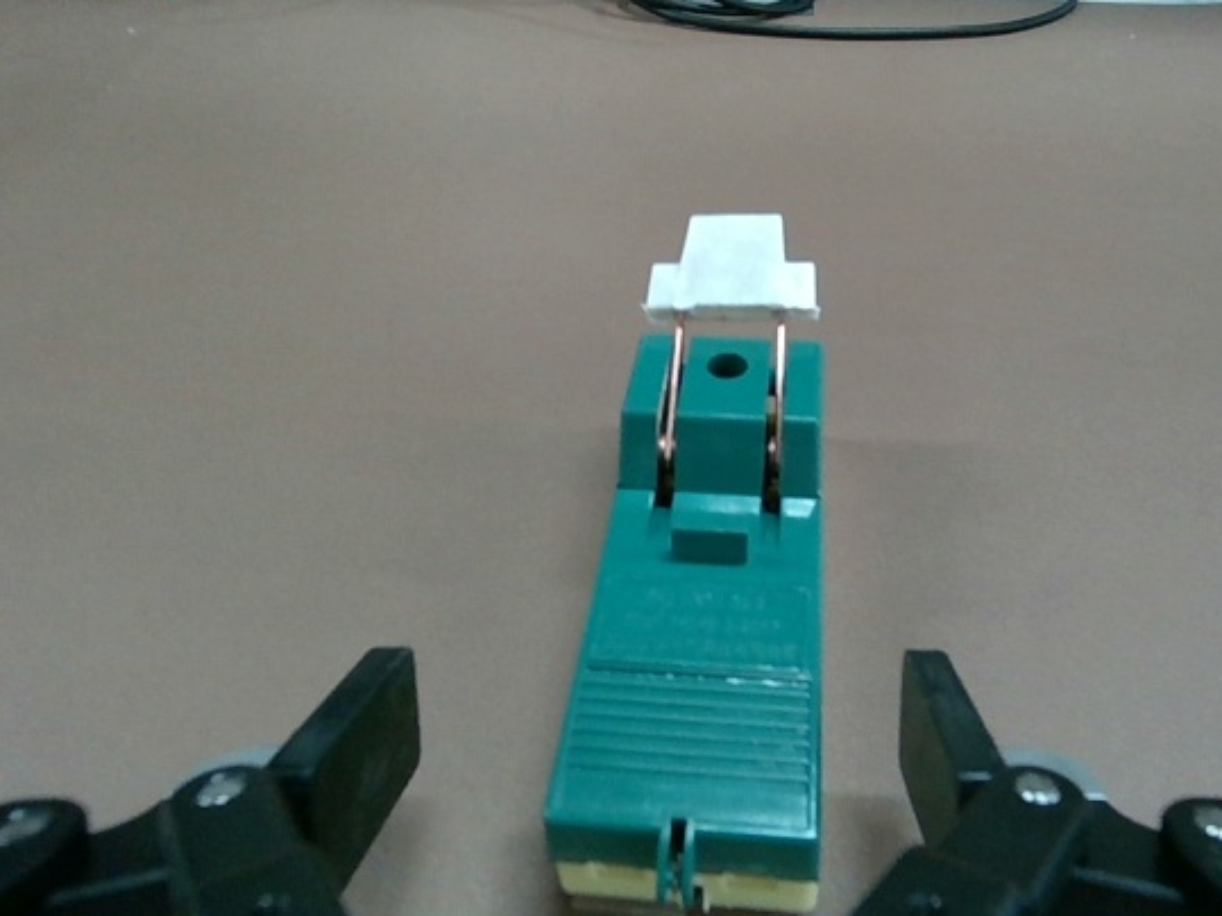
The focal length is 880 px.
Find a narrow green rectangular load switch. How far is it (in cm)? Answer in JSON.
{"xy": [683, 803], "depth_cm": 13.5}
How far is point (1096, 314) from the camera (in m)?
0.284
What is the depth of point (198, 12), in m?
0.521
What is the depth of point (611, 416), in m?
0.248
